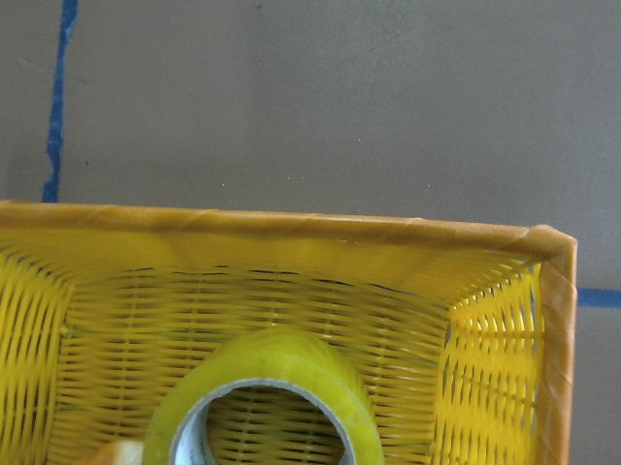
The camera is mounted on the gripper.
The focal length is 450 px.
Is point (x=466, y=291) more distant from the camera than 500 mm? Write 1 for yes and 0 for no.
0

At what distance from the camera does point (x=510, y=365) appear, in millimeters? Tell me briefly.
Its depth is about 205 mm.

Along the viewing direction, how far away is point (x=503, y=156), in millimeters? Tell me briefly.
Depth: 255 mm.

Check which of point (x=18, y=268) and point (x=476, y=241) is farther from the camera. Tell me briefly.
Looks like point (x=18, y=268).

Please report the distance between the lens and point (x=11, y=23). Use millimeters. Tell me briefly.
276 mm from the camera.

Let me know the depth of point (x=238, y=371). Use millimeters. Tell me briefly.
It's roughly 199 mm from the lens.

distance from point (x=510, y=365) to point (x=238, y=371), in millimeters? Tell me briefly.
About 124 mm apart.

